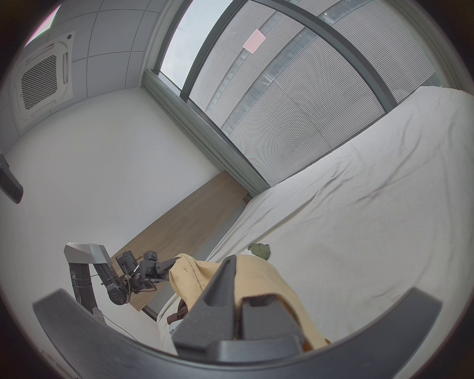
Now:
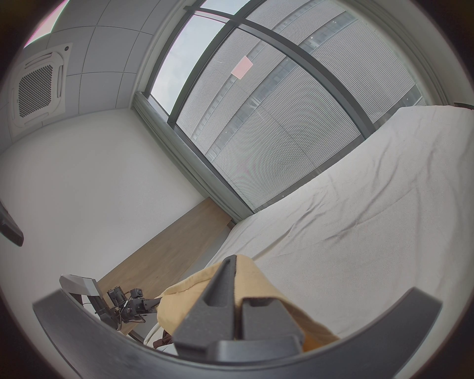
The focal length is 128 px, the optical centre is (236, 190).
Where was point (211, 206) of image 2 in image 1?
[227, 179]
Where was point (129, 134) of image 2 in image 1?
[141, 111]
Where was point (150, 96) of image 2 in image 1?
[160, 73]
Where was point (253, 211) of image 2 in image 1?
[270, 185]
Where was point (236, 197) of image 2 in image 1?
[253, 170]
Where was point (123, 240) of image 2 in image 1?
[139, 213]
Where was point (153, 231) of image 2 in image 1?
[169, 203]
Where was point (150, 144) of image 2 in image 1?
[163, 120]
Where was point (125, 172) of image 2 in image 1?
[139, 148]
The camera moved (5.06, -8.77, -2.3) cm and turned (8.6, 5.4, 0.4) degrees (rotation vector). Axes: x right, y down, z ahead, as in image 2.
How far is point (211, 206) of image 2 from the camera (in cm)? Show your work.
In image 1: (227, 179)
Lens distortion: small
Corrected for the turn = (227, 179) rotated by (-8.6, -5.4, -0.4) degrees = (215, 198)
Shift in y = 198 − 206 = -8 px, too small to triangulate
Estimated depth ≈ 146.9 cm
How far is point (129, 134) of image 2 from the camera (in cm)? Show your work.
In image 1: (141, 111)
Lens distortion: too large to triangulate
Estimated depth ≈ 131.3 cm
